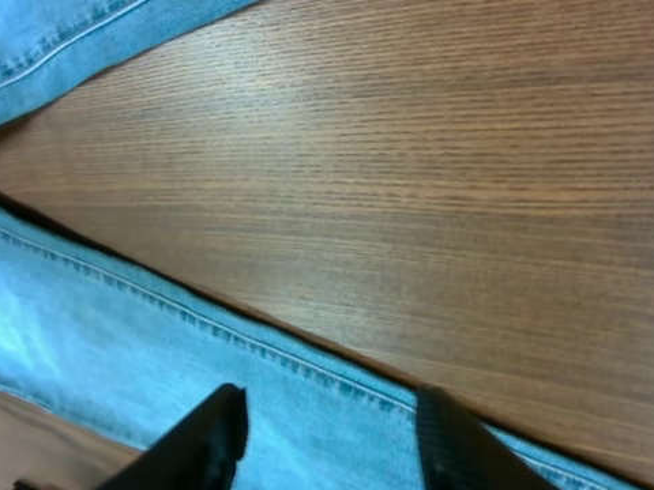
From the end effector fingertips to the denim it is thirty-seven centimetres.
